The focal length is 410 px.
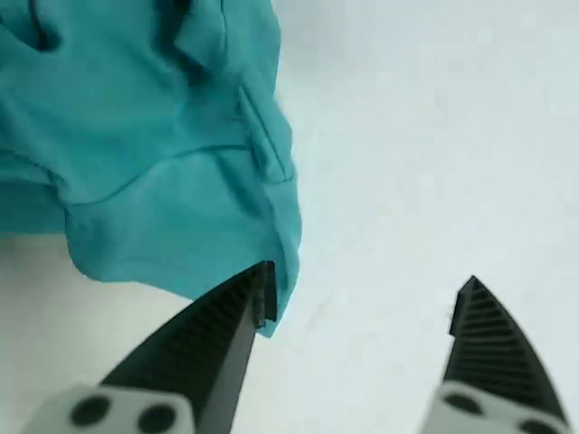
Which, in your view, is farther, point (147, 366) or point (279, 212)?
point (279, 212)

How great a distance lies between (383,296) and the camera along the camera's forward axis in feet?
0.757

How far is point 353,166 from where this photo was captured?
212 mm

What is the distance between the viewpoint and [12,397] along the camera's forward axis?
0.231 metres

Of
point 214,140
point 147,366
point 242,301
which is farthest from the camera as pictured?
point 214,140

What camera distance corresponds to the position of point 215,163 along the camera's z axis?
20.1 cm

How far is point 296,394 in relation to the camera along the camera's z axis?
24.3cm

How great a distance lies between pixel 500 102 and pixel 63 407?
0.220 meters

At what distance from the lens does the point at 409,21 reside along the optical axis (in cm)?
19.8

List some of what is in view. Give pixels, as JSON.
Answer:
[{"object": "teal cloth", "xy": [155, 136]}]

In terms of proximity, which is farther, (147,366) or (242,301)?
(242,301)

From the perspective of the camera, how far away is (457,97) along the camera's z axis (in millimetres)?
208

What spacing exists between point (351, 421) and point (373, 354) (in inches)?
1.86

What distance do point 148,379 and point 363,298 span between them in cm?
16.3

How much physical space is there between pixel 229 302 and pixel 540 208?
0.192m

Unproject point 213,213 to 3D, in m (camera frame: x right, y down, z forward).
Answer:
(-0.042, -0.002, 0.205)

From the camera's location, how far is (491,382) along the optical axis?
0.080 metres

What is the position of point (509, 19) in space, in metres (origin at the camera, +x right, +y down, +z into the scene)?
(0.104, -0.098, 0.201)
